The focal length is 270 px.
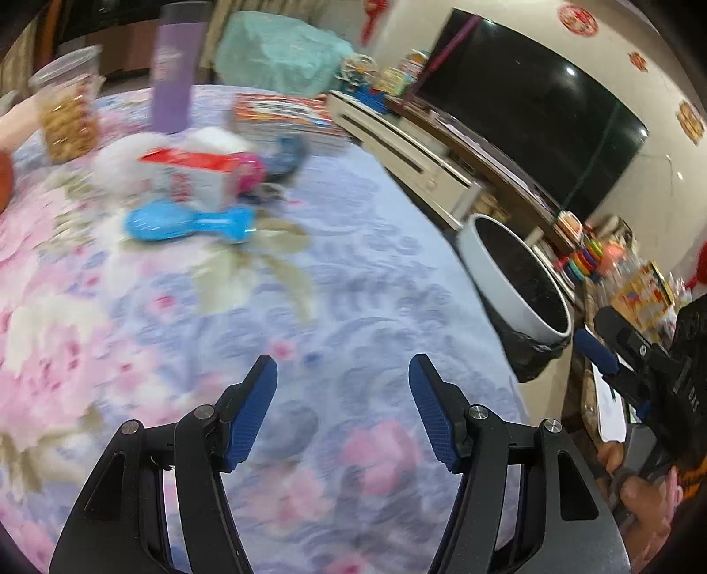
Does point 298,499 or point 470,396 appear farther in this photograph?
point 470,396

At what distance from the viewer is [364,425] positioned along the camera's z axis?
0.150 metres

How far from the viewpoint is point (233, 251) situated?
19.1cm

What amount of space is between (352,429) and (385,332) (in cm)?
7.7

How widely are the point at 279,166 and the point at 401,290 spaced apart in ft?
0.498

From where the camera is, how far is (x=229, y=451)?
65 millimetres

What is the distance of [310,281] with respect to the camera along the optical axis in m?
0.201

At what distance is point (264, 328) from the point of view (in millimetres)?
167

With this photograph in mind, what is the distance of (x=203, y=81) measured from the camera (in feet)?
5.371

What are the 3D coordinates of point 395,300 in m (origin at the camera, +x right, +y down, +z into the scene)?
(0.045, 0.008, 0.219)

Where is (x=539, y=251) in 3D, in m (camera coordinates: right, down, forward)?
(0.891, -0.171, 0.971)

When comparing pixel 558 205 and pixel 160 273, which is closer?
pixel 160 273

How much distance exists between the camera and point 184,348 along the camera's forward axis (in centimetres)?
14.0

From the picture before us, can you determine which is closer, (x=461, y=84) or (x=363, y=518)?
(x=363, y=518)

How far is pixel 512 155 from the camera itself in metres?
1.036

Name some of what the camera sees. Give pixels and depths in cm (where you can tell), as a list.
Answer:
- TV (530, 115): 86.3 cm
- purple bottle (172, 75)
- long white cabinet (407, 150): 127.9 cm
- red-and-white carton (195, 175): 17.3 cm
- floral tablecloth (133, 309): 13.9 cm
- blue wrapper (186, 223): 17.7 cm

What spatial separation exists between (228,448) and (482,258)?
0.891 ft

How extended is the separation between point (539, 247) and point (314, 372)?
4.152ft
